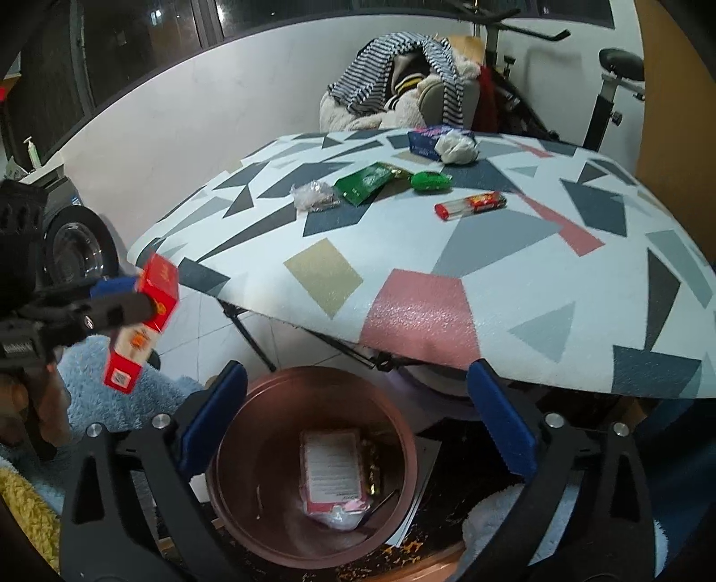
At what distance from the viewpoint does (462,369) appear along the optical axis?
6.28 inches

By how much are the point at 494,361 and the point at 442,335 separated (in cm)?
3.8

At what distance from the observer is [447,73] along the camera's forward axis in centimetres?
63.4

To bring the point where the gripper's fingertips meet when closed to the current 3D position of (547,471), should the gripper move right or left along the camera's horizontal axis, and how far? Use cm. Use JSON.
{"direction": "right", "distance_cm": 4.6}

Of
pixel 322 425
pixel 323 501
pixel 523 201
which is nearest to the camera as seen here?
pixel 523 201

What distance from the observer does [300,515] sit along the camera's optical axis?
0.362 m

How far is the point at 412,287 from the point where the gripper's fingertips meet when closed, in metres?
0.091

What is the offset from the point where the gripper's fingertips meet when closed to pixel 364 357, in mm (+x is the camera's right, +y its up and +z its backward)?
(9, -78, -315)

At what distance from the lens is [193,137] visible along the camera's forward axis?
36.83 inches

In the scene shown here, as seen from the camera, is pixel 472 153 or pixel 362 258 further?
pixel 472 153

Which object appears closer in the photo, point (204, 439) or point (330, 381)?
point (204, 439)

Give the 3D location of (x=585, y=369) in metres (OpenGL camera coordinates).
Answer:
(0.144, -0.052, -0.125)

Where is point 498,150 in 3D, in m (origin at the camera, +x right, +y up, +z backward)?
(0.253, 0.248, -0.410)

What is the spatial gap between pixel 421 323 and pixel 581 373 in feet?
0.385

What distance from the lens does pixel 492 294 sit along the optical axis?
0.183 meters

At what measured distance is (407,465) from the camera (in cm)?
23.7

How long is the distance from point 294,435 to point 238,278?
31.5 centimetres

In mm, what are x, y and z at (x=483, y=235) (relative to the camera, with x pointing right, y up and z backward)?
(115, 48, -234)

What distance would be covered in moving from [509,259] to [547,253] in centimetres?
4.2

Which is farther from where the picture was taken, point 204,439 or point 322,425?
point 322,425

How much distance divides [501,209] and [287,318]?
0.792 feet

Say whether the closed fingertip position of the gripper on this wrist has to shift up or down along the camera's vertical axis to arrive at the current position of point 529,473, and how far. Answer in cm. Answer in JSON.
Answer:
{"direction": "down", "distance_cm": 1.7}

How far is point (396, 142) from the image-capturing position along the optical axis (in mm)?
505

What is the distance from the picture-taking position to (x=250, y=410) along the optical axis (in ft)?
1.099

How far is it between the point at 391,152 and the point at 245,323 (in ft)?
2.446

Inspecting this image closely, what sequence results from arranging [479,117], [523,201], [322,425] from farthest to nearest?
1. [479,117]
2. [322,425]
3. [523,201]

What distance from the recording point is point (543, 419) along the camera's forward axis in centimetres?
6.4
